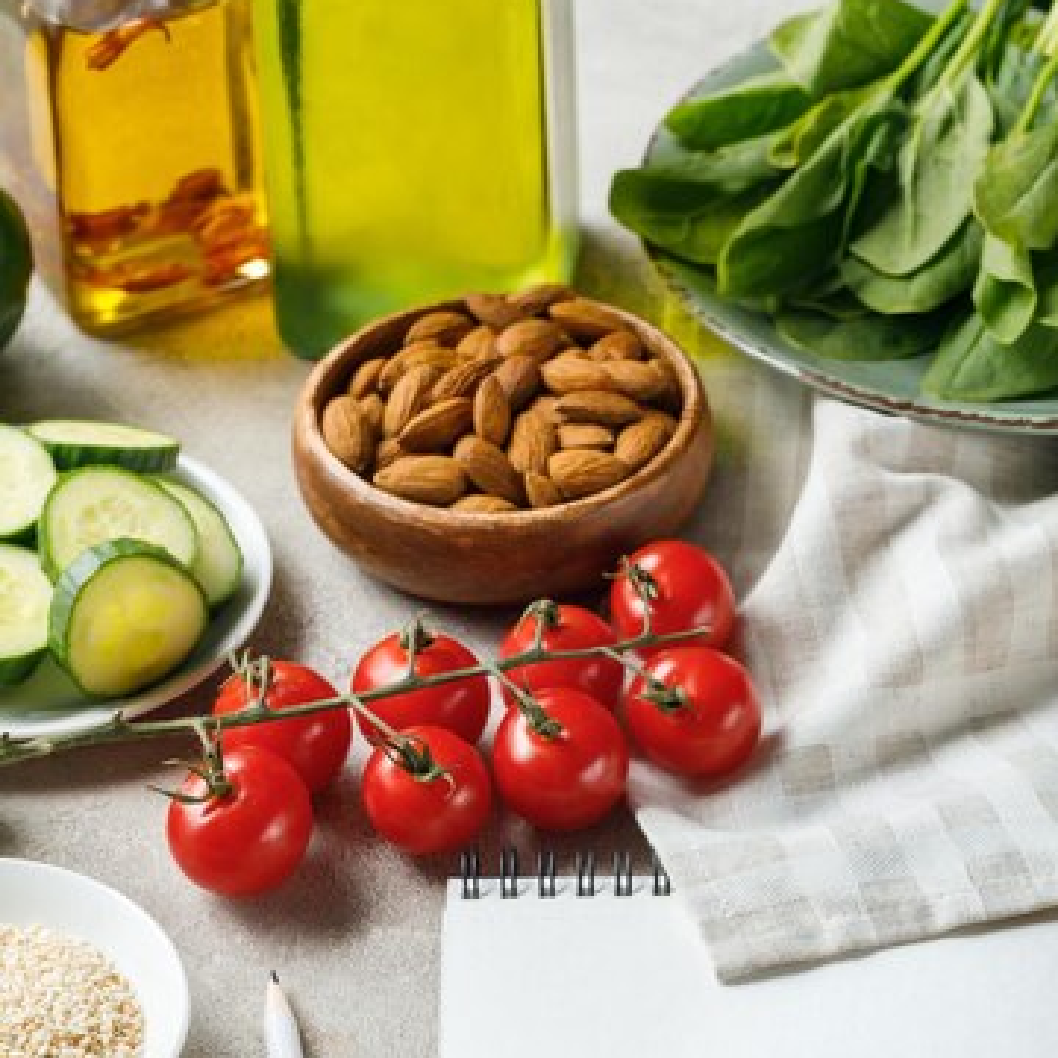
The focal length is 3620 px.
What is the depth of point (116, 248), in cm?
99.9
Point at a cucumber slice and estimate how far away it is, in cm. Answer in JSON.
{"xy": [124, 618], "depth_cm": 86.0}
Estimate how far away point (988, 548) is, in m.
0.89
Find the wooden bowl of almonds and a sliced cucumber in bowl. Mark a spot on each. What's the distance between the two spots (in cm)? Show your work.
Wooden bowl of almonds: at (501, 445), depth: about 90.0 cm
Sliced cucumber in bowl: at (110, 518), depth: about 88.0 cm
Offset in the image plane: about 9.7 cm
Depth offset = 90.0 - 88.0 = 2.0 cm
Straight-line distance = sqrt(offset in the image plane^2 + depth offset^2) = sqrt(9.7^2 + 2.0^2) = 9.9 cm
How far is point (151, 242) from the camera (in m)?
1.00
